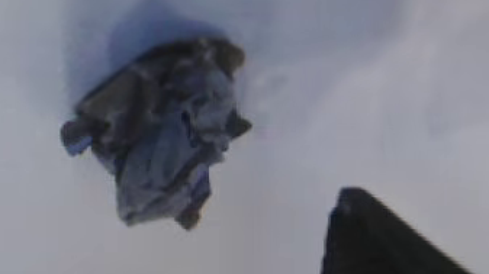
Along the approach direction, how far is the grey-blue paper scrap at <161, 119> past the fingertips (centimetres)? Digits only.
1.2

